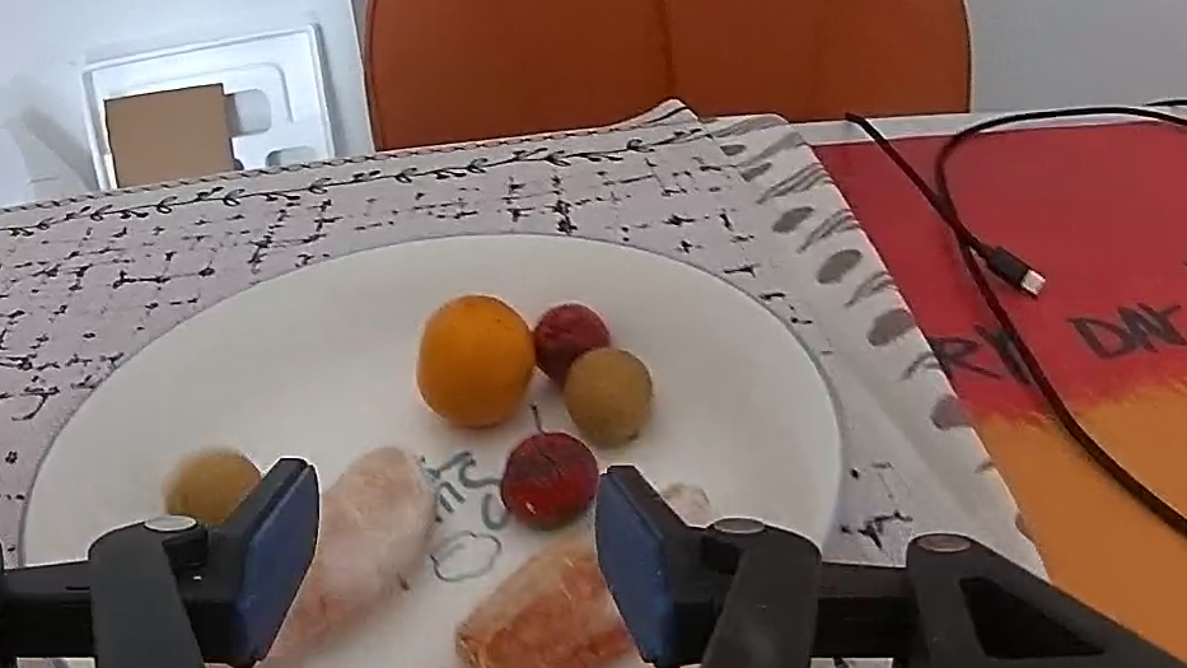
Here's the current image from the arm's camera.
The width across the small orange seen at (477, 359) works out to 1.3 in.
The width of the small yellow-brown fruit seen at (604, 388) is 1.0 in.
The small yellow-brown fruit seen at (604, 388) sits 10.2 in from the camera.
